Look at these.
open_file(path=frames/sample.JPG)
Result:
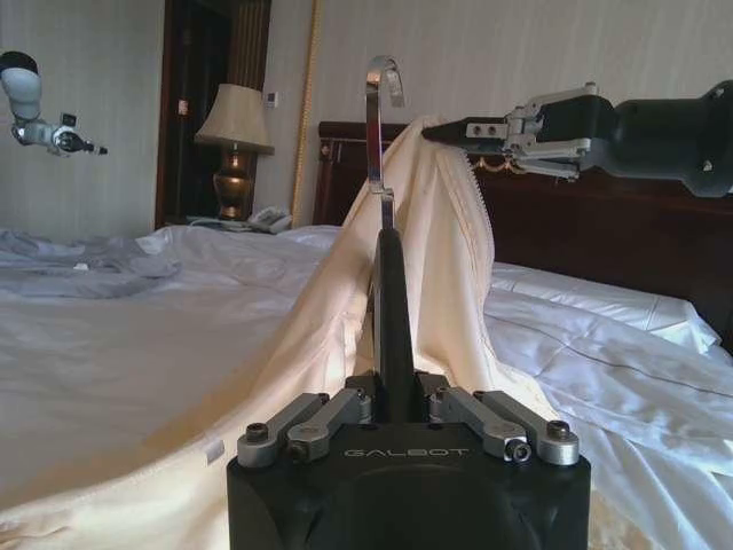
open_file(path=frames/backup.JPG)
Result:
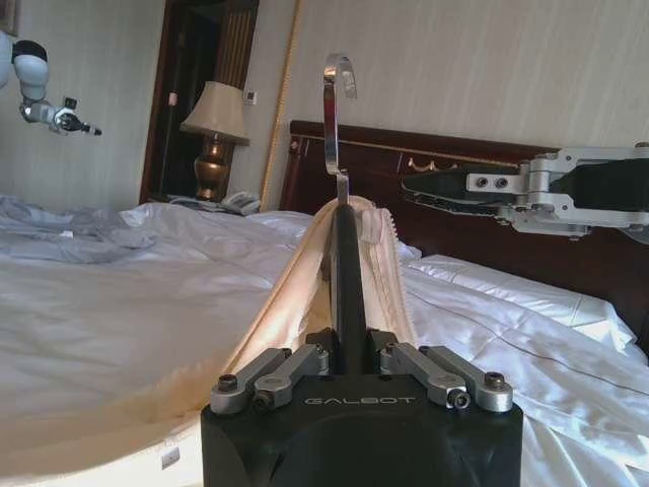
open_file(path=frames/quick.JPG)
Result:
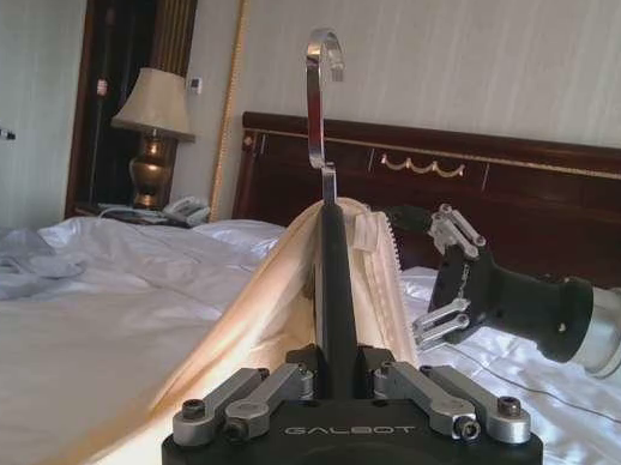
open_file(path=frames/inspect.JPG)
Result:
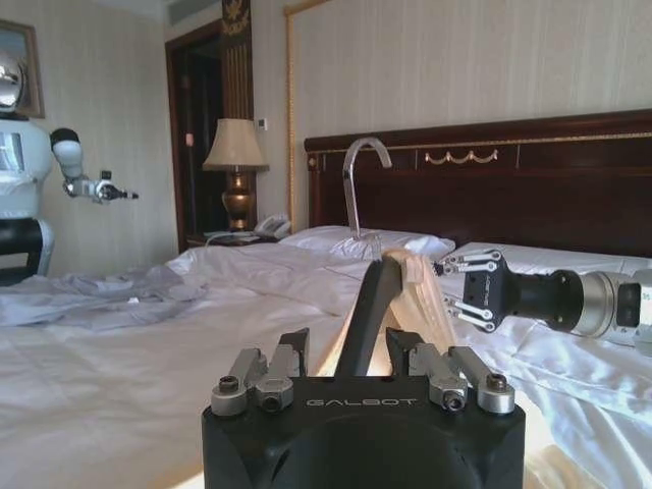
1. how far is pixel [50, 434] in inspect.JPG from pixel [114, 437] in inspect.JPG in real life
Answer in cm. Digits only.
9
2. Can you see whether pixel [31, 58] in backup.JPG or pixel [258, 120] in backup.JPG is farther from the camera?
pixel [258, 120] in backup.JPG
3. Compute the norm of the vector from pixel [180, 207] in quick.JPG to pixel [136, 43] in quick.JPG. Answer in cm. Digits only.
181
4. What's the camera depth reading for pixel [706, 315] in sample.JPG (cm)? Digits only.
143
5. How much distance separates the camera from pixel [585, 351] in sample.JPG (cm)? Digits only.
85
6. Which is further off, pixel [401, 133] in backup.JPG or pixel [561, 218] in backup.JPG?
pixel [401, 133] in backup.JPG
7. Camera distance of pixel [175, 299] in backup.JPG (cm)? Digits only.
77
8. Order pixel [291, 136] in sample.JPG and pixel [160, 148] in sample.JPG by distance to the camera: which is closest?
pixel [291, 136] in sample.JPG
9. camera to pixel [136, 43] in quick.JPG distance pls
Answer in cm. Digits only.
351
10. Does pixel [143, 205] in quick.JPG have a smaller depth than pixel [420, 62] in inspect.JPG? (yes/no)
No.
